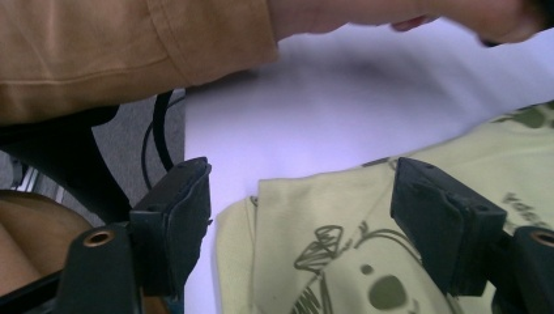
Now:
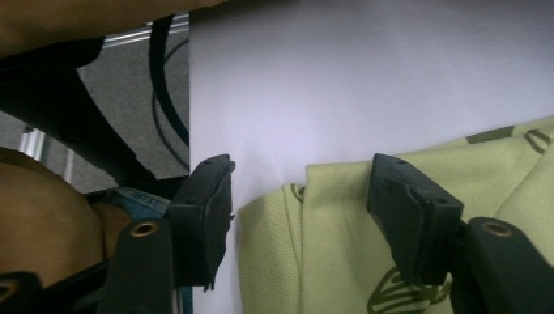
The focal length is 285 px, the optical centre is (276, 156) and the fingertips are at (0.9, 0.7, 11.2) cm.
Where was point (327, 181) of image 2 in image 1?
[275, 192]
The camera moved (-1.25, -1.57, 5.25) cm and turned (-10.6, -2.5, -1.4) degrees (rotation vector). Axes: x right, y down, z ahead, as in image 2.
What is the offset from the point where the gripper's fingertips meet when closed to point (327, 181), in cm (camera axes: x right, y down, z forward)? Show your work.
In image 1: (275, 192)
Lens distortion: small
Without the rotation = (275, 192) rotated by (10.6, 2.5, 1.4) degrees = (287, 139)
Disparity in y = 139 - 181 = -42 px
Pixels from centre = 139 - 156 = -17 px
Depth = (focal length * move down - pixels from centre * move ahead) / disparity = (285 * (-1.57) - (-17) * 5.25) / (-42) = (-447.45 - (-89.25)) / (-42) = -358.2 / (-42) = 8.5 cm
Right of the camera = (x - centre x) * depth / focal length = (327 - 276) * 8.5 / 285 = 1.5 cm
Down from the camera = (y - centre y) * depth / focal length = (181 - 156) * 8.5 / 285 = 0.7 cm
From the fingertips = (right, down, depth) - fingertips = (1.5, 0.7, 8.5) - (0.9, 0.7, 11.2) = (0.6, 0.0, -2.7) cm
Would closing now pinch that exact spot? maybe
